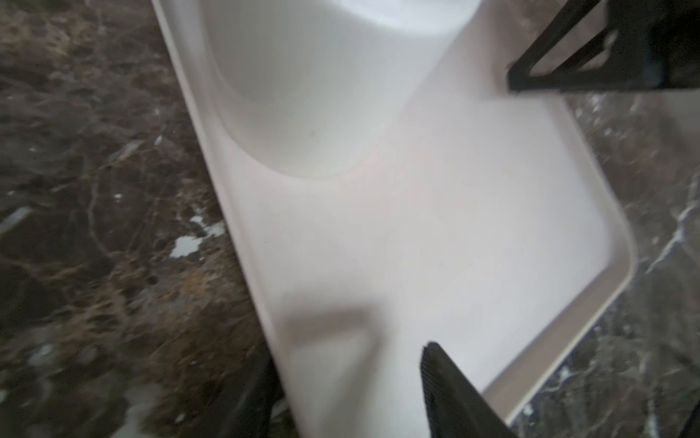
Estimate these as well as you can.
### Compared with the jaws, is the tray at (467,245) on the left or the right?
right

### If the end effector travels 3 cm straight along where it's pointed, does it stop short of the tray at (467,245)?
yes

